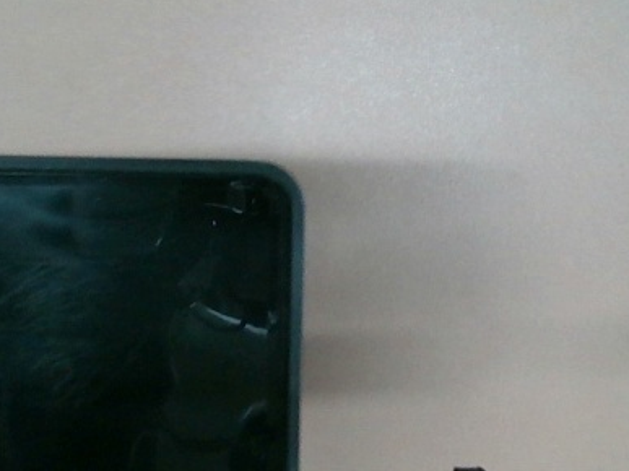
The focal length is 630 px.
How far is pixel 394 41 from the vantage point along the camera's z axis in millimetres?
287

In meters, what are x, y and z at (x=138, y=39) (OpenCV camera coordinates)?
(-0.079, -0.089, 0.286)

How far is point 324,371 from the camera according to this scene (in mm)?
311

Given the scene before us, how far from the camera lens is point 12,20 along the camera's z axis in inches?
11.17

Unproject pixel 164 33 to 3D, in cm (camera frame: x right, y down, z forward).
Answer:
(-6.8, -9.1, 28.5)

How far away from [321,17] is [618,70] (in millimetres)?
138

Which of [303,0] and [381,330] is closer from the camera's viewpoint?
[303,0]

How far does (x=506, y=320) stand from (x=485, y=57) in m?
0.125

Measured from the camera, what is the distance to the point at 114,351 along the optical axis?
1.009 feet

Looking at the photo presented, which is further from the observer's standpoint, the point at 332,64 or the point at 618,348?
the point at 618,348

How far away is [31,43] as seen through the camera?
0.936 feet

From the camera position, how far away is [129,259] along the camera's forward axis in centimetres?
30.1

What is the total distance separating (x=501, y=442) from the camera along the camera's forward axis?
12.48 inches

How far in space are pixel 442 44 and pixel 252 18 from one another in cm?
8.7

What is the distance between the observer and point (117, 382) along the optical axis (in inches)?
12.20

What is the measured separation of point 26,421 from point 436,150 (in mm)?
243

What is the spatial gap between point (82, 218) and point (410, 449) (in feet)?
0.651

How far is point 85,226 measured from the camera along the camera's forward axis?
0.299 meters

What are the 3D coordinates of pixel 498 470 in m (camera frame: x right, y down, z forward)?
(0.094, 0.121, 0.319)

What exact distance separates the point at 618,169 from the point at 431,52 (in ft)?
0.342
